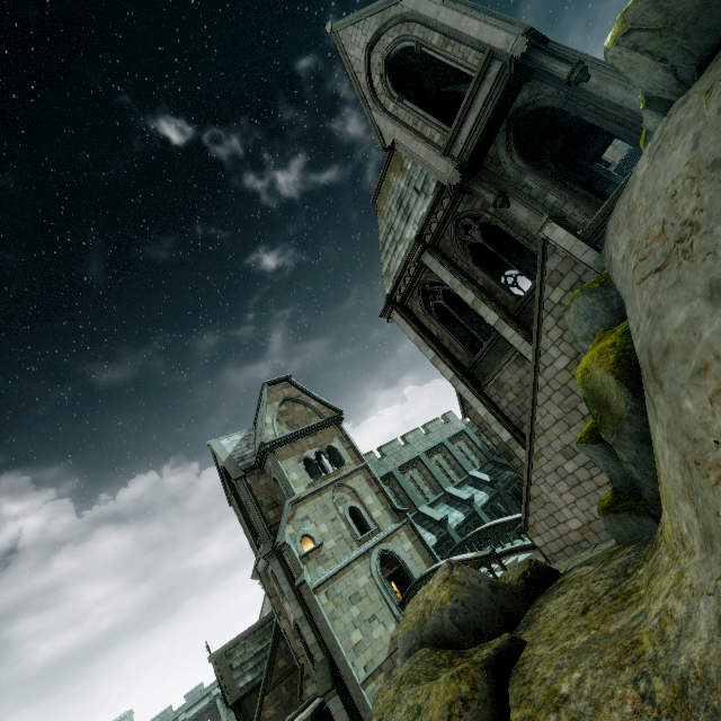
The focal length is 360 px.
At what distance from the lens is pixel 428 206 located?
15484 millimetres

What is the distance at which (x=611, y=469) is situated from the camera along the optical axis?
23.6 feet

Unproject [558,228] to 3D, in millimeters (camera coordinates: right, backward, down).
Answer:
(5052, -9211, -3382)

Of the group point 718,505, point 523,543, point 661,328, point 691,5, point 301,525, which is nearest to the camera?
point 718,505

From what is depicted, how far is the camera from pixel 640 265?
582 centimetres

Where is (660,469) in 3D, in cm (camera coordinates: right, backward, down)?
(408, -490, 148)

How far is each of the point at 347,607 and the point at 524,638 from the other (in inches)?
619

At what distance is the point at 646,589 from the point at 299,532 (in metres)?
19.0

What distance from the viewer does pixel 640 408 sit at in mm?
5348

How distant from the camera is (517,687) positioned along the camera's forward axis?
15.9ft

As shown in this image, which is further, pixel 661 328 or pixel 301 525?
pixel 301 525

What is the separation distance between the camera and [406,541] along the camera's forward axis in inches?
881

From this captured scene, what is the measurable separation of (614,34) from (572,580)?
977 cm

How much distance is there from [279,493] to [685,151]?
24.2 m

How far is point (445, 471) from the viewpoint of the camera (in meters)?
30.4

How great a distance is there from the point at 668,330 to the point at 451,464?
28339 mm

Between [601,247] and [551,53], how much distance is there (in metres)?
6.31

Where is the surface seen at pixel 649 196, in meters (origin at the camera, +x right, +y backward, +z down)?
(4.83, -6.02, -2.74)

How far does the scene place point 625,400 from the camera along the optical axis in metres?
5.52

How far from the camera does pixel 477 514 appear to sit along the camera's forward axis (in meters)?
26.9

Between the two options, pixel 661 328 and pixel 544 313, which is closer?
pixel 661 328

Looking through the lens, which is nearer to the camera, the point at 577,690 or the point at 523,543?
the point at 577,690

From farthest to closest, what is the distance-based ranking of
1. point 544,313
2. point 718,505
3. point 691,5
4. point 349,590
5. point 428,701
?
point 349,590, point 544,313, point 691,5, point 428,701, point 718,505
